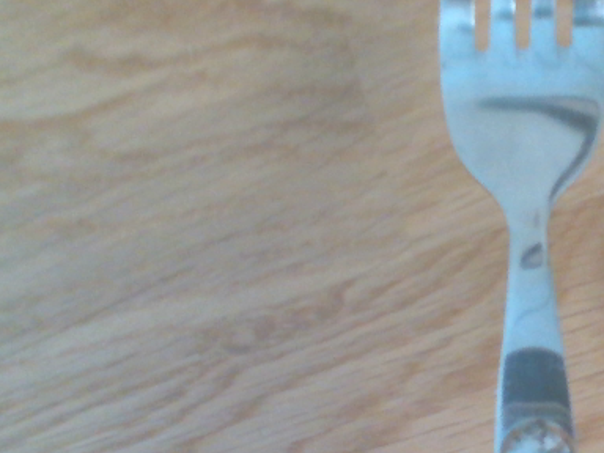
true distance point (353, 310) to point (213, 323): 3 cm
measured depth of point (304, 233): 20 cm
point (318, 217) to point (132, 84) straight line: 5 cm
sensor-to-point (353, 310) distance: 19 cm
camera depth of point (318, 217): 20 cm
point (494, 282) distance from viewpoint: 19 cm
